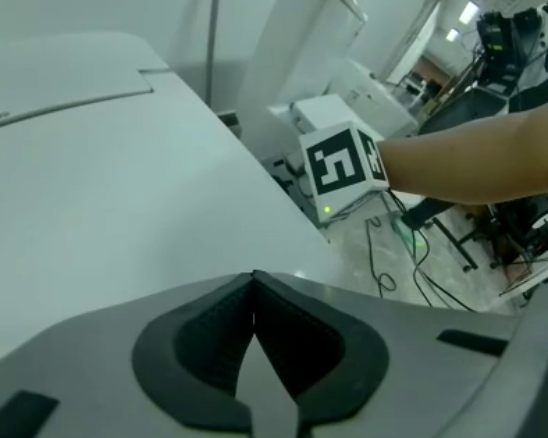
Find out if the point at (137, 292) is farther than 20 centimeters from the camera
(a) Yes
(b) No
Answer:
b
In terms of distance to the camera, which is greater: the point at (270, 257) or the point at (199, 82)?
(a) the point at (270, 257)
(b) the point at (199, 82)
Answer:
b
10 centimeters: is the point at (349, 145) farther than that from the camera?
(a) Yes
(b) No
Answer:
a
